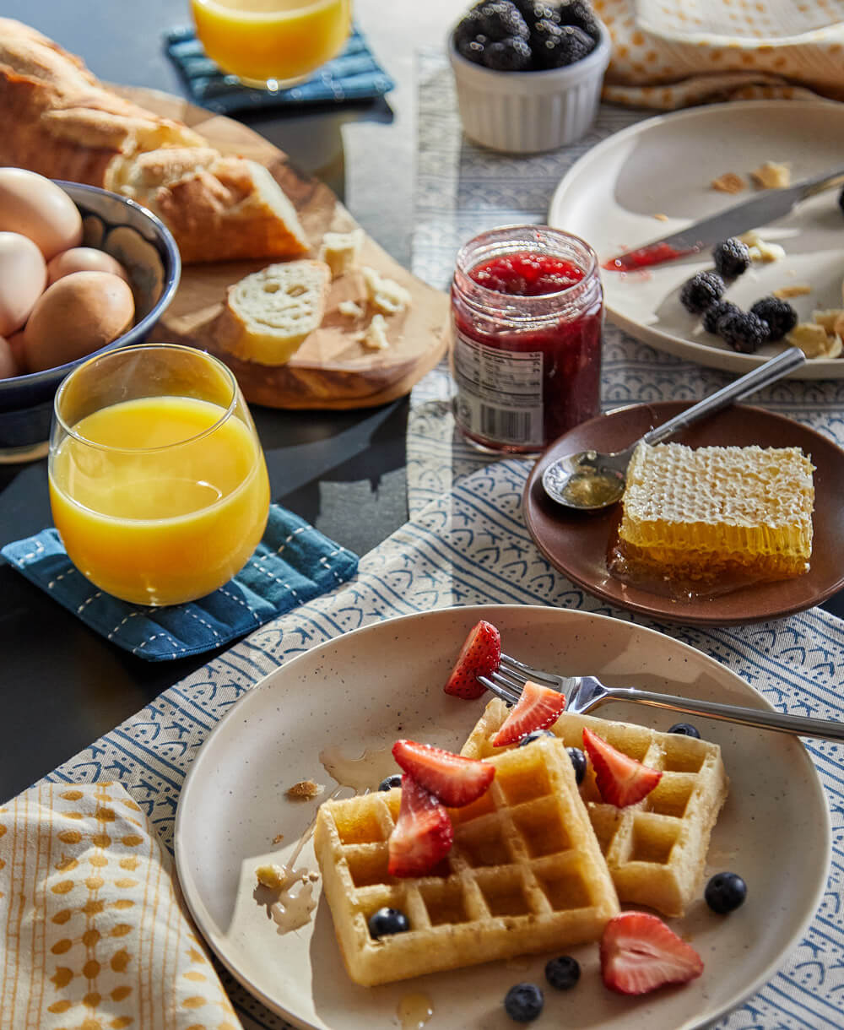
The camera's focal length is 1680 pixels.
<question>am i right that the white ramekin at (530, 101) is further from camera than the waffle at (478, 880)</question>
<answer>Yes</answer>
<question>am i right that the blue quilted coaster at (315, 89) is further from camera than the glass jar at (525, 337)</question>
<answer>Yes</answer>
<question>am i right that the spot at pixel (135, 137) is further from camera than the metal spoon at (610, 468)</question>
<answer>Yes</answer>
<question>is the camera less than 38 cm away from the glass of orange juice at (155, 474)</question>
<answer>No</answer>
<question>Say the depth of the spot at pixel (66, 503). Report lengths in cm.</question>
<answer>63.6 cm</answer>
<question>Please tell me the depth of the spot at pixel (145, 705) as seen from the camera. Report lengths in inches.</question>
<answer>25.3 in</answer>
